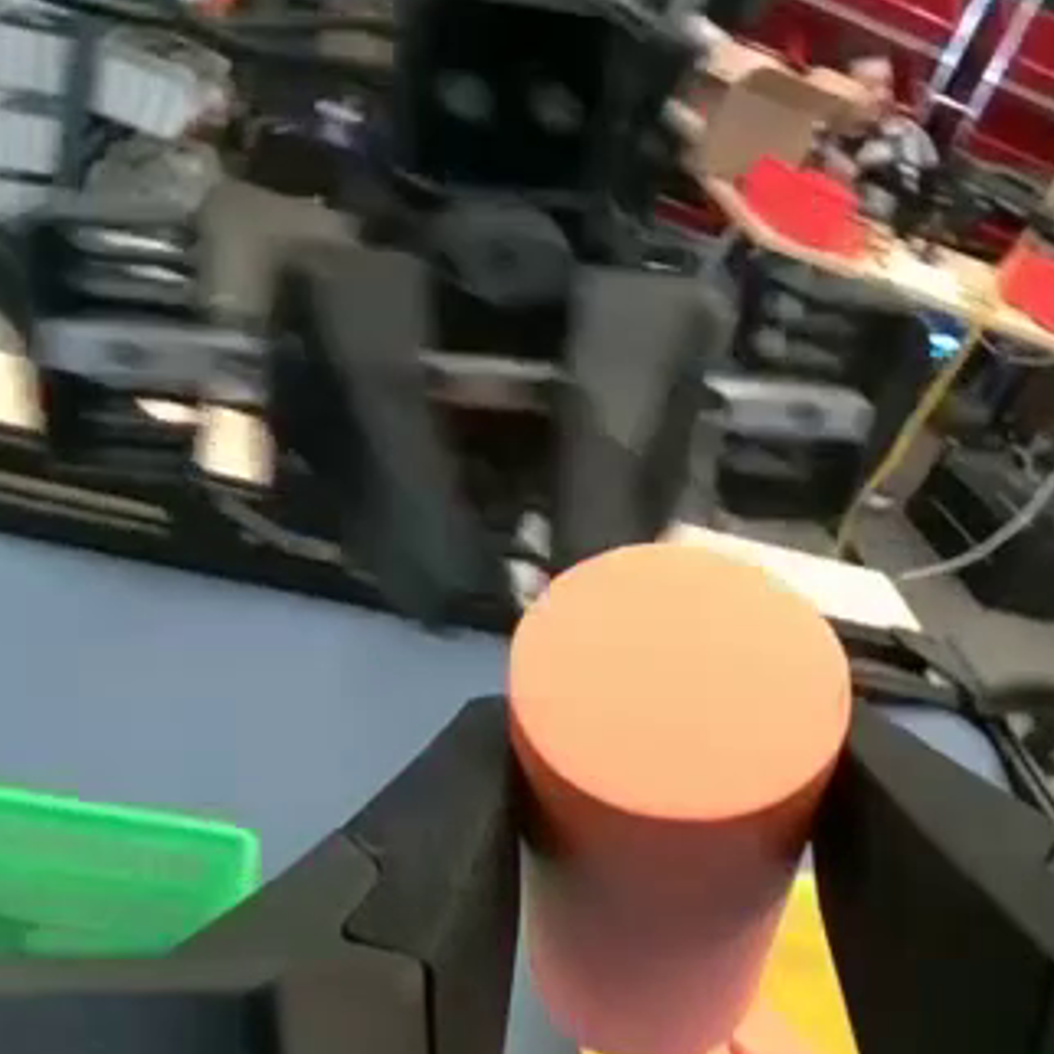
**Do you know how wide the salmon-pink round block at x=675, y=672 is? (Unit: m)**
It's about 0.025 m across.

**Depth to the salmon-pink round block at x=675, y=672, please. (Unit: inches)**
Its depth is about 3.5 in.

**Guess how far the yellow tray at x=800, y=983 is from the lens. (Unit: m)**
0.455 m from the camera.

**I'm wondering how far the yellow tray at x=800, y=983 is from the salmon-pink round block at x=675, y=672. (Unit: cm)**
Close to 41.8 cm.

